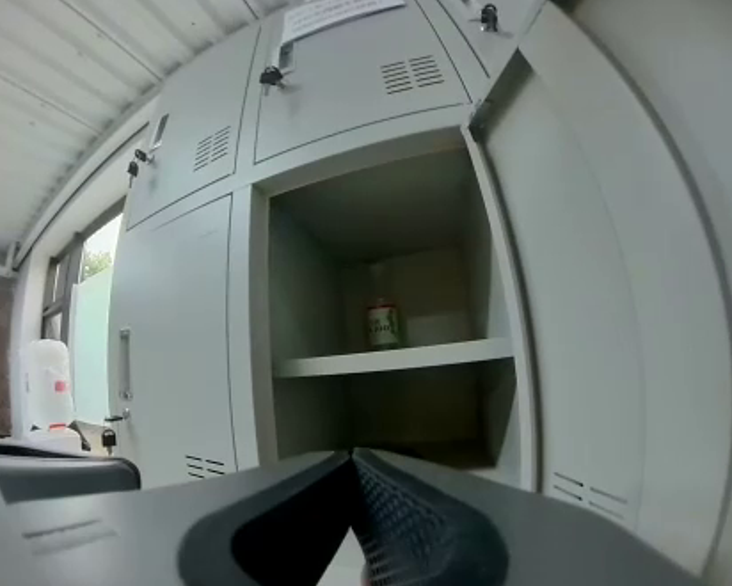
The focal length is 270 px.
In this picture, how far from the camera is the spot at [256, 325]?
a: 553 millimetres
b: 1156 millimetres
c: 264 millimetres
c
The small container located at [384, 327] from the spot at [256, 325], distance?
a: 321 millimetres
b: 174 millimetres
a
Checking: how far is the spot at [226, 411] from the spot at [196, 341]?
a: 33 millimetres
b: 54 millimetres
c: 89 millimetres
c
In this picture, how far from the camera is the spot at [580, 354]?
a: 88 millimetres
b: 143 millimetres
b
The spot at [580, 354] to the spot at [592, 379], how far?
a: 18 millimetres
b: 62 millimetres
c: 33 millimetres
a
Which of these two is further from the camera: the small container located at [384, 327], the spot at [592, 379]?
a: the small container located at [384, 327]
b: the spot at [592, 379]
a
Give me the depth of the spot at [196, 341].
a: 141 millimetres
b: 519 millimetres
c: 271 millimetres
c
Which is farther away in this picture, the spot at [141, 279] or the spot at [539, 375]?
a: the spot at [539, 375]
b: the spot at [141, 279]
b
